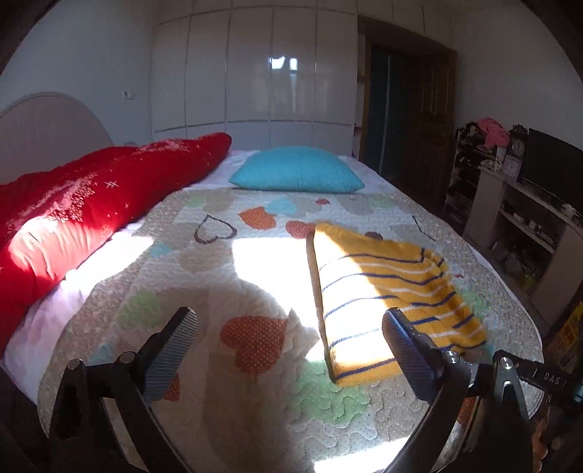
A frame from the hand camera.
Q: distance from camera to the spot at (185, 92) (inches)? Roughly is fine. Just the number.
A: 67
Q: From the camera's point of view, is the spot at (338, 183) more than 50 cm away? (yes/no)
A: Yes
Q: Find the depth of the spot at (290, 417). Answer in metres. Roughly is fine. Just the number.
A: 0.18
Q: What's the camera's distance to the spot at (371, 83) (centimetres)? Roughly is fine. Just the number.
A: 240
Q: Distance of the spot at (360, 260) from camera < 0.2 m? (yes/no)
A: No
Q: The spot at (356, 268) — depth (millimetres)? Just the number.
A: 298
